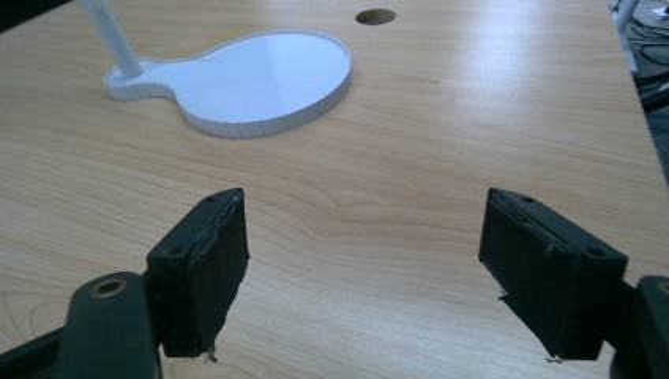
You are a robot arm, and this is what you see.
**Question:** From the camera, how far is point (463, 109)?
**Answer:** About 276 mm.

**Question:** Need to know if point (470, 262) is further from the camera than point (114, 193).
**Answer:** Nope.

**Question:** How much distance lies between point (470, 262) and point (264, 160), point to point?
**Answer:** About 160 mm.

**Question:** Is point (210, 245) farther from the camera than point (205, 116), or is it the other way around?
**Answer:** Point (205, 116).

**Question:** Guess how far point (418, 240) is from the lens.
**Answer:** About 200 mm.

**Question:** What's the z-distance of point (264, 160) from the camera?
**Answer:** About 260 mm.

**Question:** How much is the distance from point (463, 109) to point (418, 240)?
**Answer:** About 132 mm.

